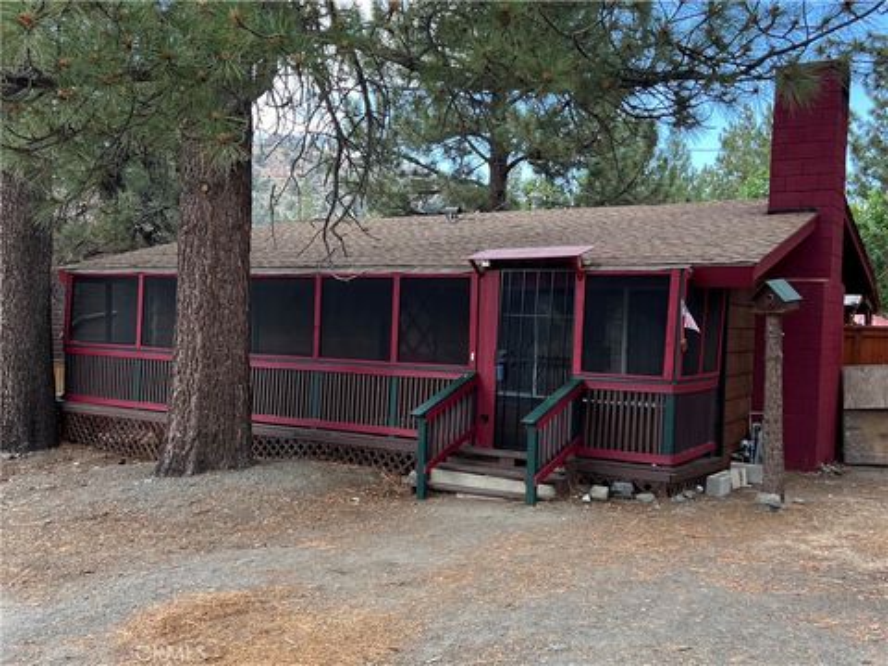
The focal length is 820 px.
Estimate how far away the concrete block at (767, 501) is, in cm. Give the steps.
Endpoints: (756, 496), (782, 505)
Actual span ≈ 25.6 cm
Span in pixels = √((782 - 756)² + (505 - 496)²) = 28 px
Depth = focal length · actual span / span in pixels = 820 · 25.6 / 28 = 749.7 cm
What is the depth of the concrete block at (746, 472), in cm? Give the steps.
Endpoints: (730, 471), (762, 471)
Actual span ≈ 34.9 cm
Span in pixels = 762 - 730 = 32 px
Depth = focal length · actual span / span in pixels = 820 · 34.9 / 32 = 894.3 cm
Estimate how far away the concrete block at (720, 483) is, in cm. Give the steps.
Endpoints: (720, 471), (720, 497)
Actual span ≈ 26.1 cm
Span in pixels = 497 - 471 = 26 px
Depth = focal length · actual span / span in pixels = 820 · 26.1 / 26 = 823.2 cm
